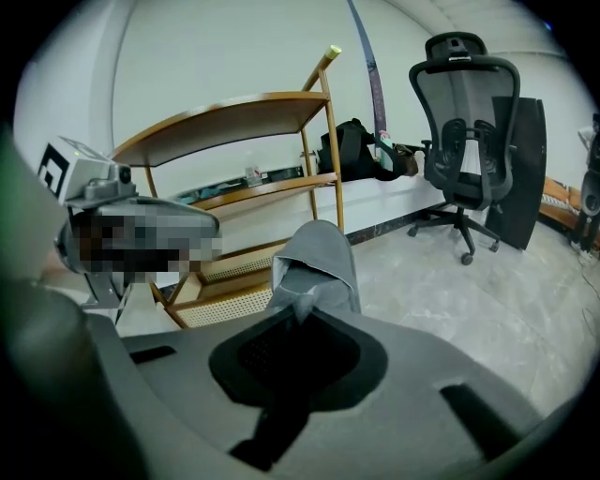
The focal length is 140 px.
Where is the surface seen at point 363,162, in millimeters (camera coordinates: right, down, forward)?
(369, -450, 762)

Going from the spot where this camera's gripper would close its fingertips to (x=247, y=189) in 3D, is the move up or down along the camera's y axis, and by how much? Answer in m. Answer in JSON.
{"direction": "up", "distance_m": 0.161}

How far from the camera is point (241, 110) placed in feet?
0.847

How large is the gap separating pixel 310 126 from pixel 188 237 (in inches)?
36.97

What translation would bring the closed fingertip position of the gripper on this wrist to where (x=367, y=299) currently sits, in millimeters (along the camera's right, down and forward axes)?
(271, 203, 415)

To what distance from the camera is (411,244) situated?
2.590ft

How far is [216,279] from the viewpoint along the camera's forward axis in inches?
26.20

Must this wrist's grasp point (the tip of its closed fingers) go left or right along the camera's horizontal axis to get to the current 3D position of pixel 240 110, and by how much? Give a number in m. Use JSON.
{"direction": "left", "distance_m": 0.142}

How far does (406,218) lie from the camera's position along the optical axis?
3.204ft

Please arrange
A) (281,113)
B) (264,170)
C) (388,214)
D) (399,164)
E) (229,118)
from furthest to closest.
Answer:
(388,214), (264,170), (399,164), (281,113), (229,118)

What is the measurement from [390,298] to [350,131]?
758 millimetres

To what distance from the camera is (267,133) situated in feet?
1.572

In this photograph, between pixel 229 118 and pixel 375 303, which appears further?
pixel 375 303

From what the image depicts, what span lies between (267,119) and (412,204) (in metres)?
1.141

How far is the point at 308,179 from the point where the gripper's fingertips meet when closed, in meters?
0.304

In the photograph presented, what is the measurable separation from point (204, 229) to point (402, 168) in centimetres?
79.9

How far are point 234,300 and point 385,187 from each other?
3.161 feet

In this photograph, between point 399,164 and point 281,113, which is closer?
point 281,113

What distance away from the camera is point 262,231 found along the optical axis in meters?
0.655

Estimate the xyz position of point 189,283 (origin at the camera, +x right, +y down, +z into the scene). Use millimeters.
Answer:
(-540, 225, 557)

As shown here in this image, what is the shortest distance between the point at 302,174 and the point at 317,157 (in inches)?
5.53

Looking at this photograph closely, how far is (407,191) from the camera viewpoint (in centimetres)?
87.2

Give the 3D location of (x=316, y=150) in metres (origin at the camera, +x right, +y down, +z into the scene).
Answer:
(0.089, -0.544, 0.807)

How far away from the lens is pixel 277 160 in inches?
29.46

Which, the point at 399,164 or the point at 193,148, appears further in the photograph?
the point at 399,164

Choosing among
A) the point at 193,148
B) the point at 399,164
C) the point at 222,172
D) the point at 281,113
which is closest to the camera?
the point at 281,113

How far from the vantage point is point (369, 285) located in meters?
0.582
